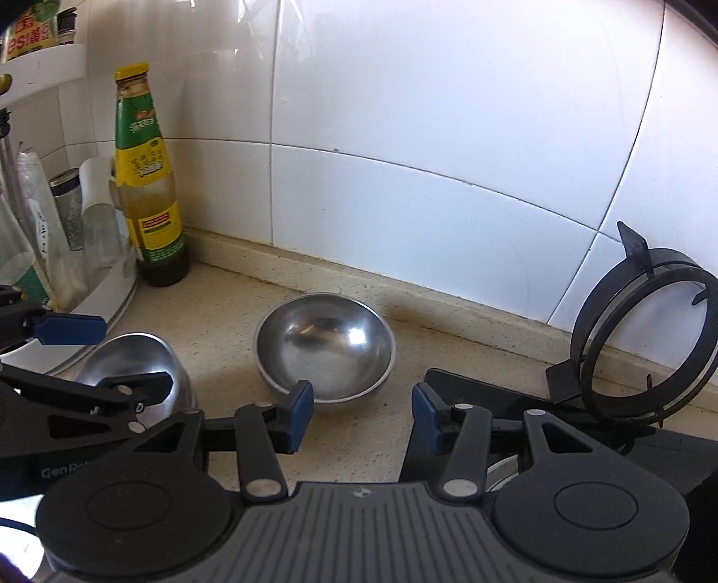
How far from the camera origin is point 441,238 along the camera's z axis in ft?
1.008

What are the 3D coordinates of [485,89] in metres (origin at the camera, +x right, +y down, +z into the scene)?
(0.098, -0.173, 0.208)

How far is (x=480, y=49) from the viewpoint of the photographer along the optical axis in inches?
7.34

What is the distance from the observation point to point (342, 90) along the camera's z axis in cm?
24.2

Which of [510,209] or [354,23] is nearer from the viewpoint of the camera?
[354,23]

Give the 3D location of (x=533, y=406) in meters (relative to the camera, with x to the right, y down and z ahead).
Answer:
(0.173, 0.098, 0.293)

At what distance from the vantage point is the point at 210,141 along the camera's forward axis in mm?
304

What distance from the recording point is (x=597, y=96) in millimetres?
174

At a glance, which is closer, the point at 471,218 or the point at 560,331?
the point at 471,218

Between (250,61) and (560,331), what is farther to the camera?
(560,331)

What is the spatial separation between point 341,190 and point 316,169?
0.032m

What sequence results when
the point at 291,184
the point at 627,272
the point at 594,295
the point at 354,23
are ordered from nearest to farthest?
the point at 354,23 → the point at 627,272 → the point at 594,295 → the point at 291,184

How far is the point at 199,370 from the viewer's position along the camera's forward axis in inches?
11.38

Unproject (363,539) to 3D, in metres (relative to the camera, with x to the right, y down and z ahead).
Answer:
(0.000, 0.037, 0.044)

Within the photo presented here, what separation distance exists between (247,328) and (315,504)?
0.305 meters

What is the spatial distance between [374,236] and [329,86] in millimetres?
153

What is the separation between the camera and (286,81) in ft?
0.807

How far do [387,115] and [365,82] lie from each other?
3.5 cm

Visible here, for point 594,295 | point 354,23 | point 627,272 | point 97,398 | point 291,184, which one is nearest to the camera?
point 97,398

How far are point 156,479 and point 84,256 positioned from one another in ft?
1.231

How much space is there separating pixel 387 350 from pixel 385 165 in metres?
0.162

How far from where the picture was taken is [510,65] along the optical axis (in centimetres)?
18.8

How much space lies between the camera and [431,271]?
13.17 inches
